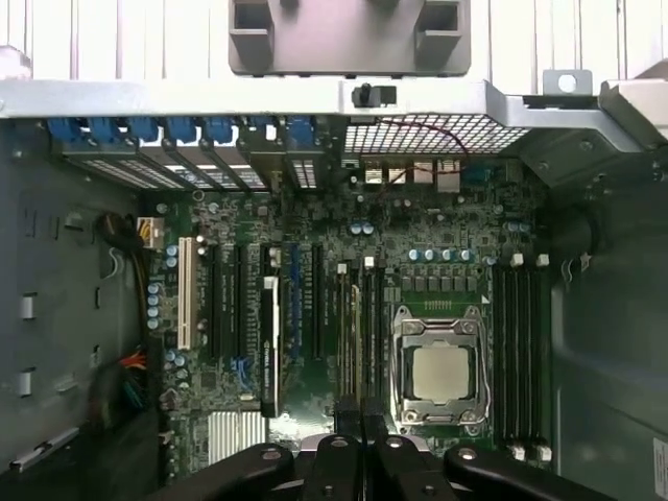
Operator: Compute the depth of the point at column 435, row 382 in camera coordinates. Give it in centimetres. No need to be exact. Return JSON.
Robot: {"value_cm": 32}
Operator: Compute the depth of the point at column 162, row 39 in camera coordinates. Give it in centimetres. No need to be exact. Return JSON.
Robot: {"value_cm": 36}
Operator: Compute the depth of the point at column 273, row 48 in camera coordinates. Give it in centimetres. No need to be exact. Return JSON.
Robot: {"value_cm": 35}
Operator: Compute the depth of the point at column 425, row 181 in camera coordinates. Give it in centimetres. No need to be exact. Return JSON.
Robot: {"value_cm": 31}
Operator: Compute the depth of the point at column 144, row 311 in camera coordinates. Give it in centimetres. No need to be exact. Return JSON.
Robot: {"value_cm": 33}
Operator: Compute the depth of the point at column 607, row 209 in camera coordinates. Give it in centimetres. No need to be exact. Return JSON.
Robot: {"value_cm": 26}
